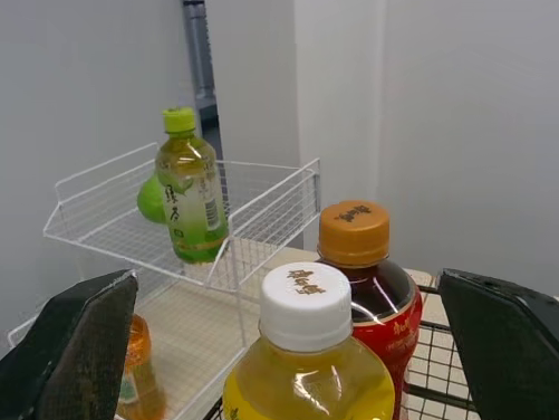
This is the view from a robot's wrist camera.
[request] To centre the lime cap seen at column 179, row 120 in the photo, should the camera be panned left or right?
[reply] left
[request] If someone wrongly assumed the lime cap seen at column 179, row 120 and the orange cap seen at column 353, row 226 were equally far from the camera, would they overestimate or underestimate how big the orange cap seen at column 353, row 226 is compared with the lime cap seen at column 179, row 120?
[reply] overestimate
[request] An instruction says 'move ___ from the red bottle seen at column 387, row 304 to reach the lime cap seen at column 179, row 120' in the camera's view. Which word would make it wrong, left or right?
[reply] right
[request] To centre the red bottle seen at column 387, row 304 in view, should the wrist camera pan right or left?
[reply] right
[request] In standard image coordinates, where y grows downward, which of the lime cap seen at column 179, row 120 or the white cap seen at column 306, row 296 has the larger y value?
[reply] the white cap
